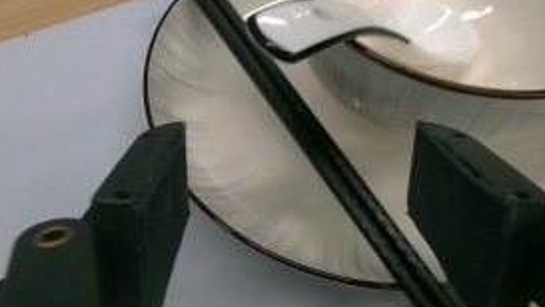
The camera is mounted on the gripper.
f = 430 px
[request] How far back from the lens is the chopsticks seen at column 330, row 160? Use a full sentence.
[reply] Along the camera's viewing axis, the chopsticks seen at column 330, row 160 is 0.143 meters out.
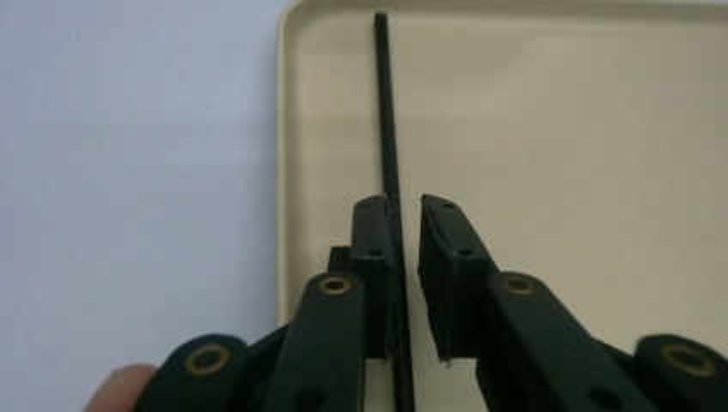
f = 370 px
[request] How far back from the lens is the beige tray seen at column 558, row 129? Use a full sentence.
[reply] Along the camera's viewing axis, the beige tray seen at column 558, row 129 is 0.164 meters out.
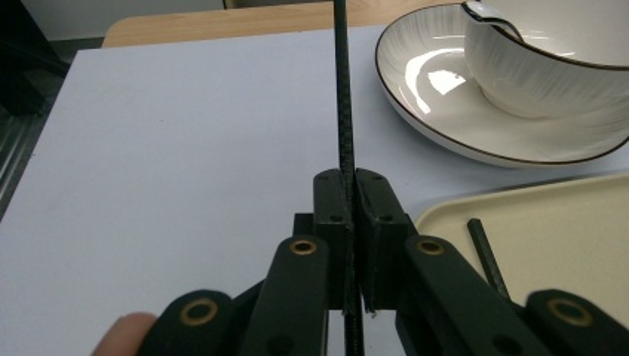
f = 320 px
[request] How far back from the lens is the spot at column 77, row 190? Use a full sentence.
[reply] Along the camera's viewing axis, the spot at column 77, row 190 is 0.206 meters out.
